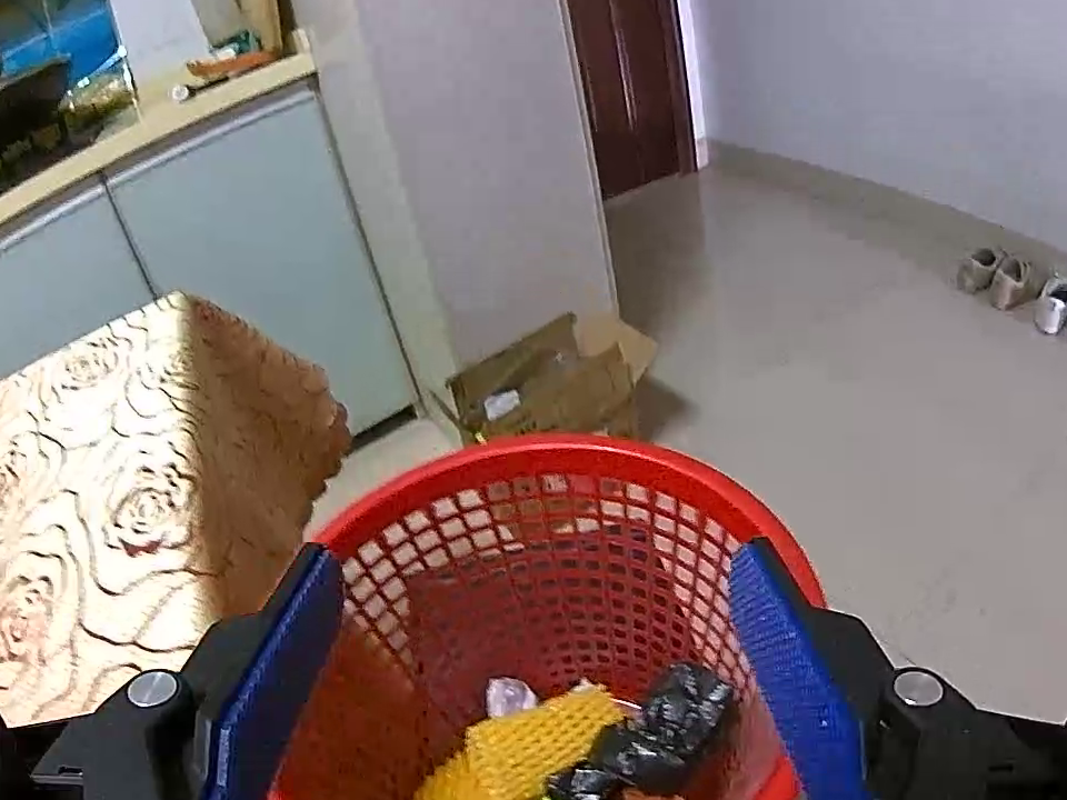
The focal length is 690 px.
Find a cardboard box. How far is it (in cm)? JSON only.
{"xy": [570, 372], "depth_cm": 105.1}
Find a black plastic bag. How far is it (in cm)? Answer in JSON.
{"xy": [687, 703], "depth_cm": 26.1}
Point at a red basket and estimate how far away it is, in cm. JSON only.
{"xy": [551, 563], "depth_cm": 31.9}
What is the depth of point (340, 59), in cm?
87.3
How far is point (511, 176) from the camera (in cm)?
98.2
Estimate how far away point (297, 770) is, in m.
0.201
